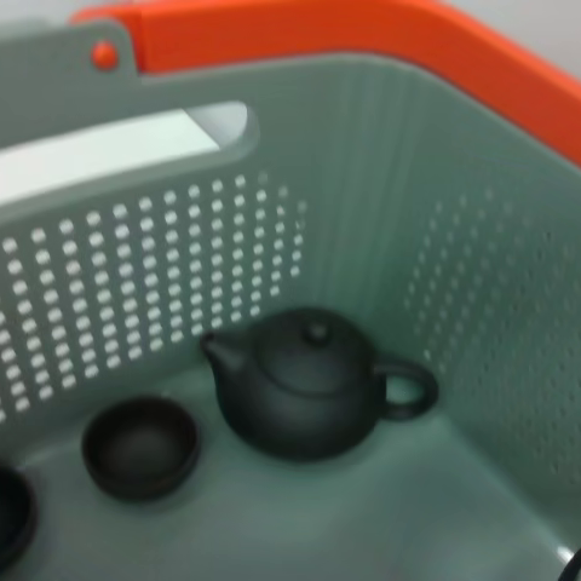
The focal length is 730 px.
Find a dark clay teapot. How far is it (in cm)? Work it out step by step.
Pixel: (299, 378)
Endpoints: (221, 409), (398, 358)
Size in pixels = √((398 - 221)² + (409 - 358)²) = 184 px
Actual size ≈ 8.8 cm
Distance from the camera = focal length · actual size / size in pixels = 730 · 8.8 / 184 = 34.9 cm
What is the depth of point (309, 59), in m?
0.283
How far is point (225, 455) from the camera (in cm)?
34.2
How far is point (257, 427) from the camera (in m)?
0.329
